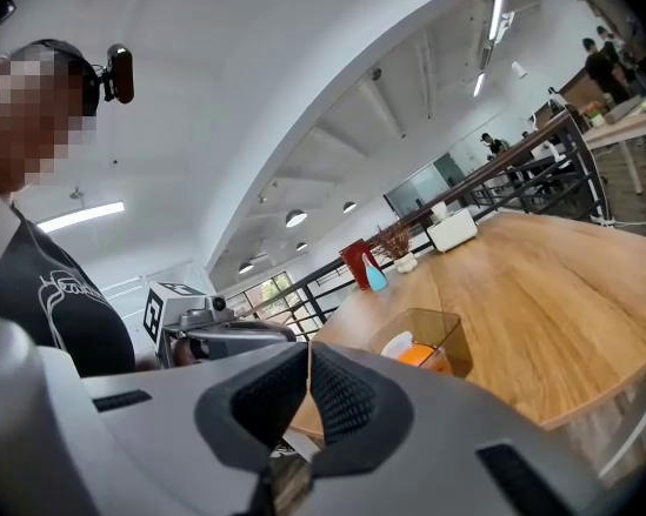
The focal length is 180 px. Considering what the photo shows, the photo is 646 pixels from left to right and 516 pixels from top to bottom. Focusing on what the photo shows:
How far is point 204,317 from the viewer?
0.175 meters

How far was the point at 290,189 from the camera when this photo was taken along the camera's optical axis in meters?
4.690

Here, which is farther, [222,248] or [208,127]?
[222,248]

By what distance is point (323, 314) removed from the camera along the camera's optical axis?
73.43 inches

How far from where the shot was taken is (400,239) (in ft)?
2.758

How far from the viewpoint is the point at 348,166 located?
5415mm

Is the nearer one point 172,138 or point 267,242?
point 172,138

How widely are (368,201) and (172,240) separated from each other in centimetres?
677.6

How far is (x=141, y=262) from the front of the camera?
7.261 feet

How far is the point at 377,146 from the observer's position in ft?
17.035

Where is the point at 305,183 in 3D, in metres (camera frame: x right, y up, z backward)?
(-0.488, 2.148, -4.868)

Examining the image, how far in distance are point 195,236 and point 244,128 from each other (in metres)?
2.507

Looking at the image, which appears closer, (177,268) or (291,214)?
(177,268)

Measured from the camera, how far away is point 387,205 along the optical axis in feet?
21.831

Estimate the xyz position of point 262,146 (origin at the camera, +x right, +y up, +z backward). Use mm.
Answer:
(-596, 1149, -1565)

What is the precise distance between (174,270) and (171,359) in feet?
11.939

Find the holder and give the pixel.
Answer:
(428,341)

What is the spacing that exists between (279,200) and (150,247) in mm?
3423
